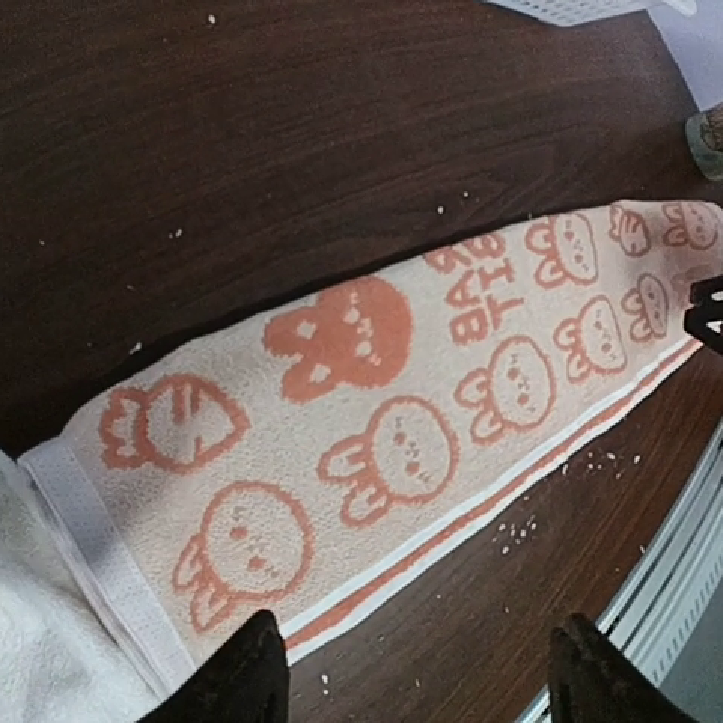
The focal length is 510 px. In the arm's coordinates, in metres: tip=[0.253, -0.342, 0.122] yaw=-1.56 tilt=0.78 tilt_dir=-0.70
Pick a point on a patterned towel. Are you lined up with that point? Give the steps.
Patterned towel: pixel (288, 467)
Going straight down, the gripper lands at: (266, 543)
Gap right in the picture ≈ 0.009 m
Gap up in the picture ≈ 0.031 m
Picture right, in the arm's axes = (cos(yaw), sin(yaw)) = (cos(-1.56), sin(-1.56)) = (0.011, -1.000)
Picture up, in the arm's axes = (-sin(yaw), cos(yaw)) = (1.000, 0.011)
Move = gap right × picture right + gap up × picture up = 0.009 × (0.011, -1.000) + 0.031 × (1.000, 0.011) = (0.031, -0.009) m
New position = tip + move = (0.253, -0.342) + (0.031, -0.009) = (0.284, -0.351) m
Distance to move = √(0.031² + (-0.009)²) = 0.032 m
Lined up (within 0.02 m)? 0.032 ≥ 0.02, so no
